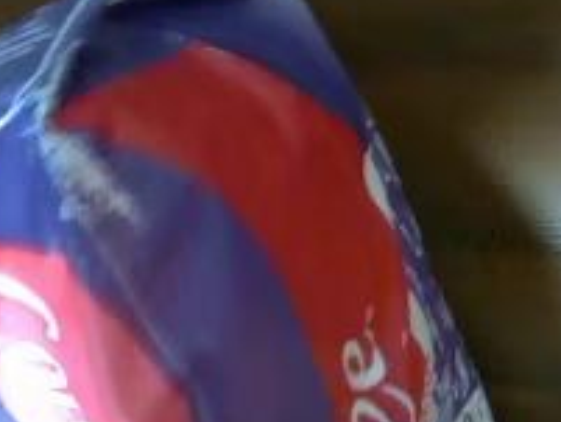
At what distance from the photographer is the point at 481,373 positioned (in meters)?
0.13

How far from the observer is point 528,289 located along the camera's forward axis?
4.88 inches

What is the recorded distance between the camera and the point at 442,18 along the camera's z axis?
0.12 m

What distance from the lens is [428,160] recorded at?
0.12m

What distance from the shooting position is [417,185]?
0.12m

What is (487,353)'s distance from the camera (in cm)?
12.9
